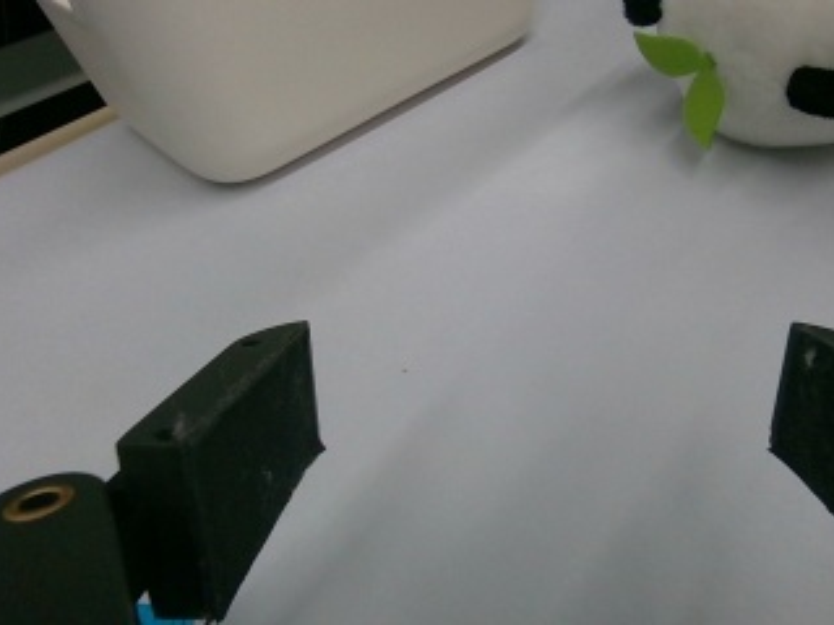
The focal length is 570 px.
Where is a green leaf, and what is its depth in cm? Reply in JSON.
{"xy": [704, 102], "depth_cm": 24.1}
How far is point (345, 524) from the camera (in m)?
0.16
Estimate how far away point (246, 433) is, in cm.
7.5
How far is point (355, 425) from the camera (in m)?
0.18
